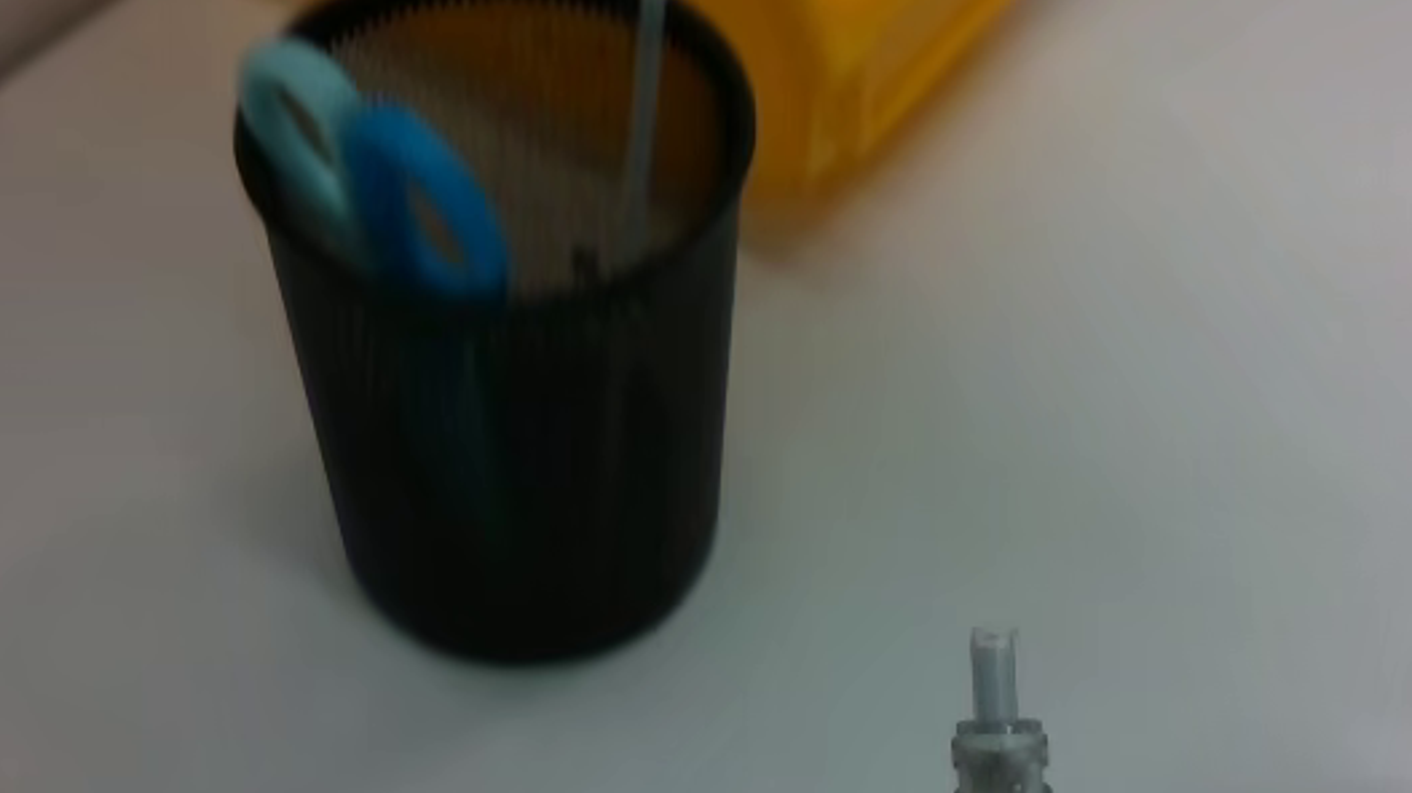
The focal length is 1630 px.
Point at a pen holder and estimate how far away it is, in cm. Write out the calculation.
Pixel: (523, 443)
Edge pixels: (280, 284), (730, 330)
Size in the image = √((730 − 280)² + (330 − 284)²) = 452 px
Actual size ≈ 7.7 cm
Distance from the camera = focal length × actual size ÷ size in the image = 1630 × 7.7 ÷ 452 = 27.8 cm
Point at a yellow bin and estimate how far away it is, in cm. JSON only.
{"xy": [850, 14], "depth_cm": 34.3}
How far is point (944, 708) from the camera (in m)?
0.320
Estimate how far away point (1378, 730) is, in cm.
31.8
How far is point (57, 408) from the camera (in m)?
0.362
